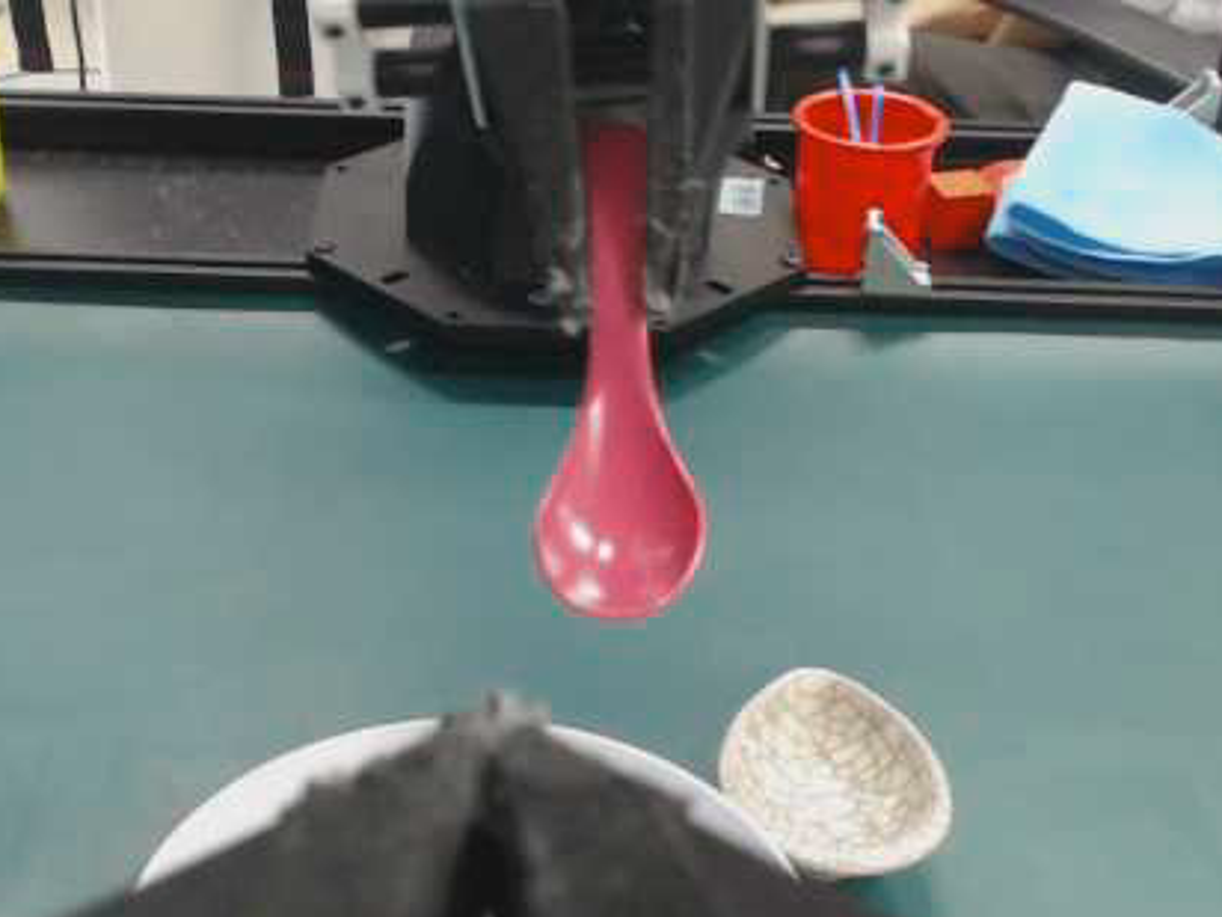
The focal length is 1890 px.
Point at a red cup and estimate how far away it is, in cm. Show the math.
Position in the image: (867, 170)
Opposite edges: (793, 182), (926, 182)
Apparent size = 926 - 793 = 133 px
Actual size ≈ 5.7 cm
Distance from the camera = focal length × actual size / apparent size = 1890 × 5.7 / 133 = 81.0 cm
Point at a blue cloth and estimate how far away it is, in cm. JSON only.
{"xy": [1181, 188], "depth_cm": 85.2}
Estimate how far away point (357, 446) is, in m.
0.692
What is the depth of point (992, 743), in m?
0.564
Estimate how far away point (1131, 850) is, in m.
0.527
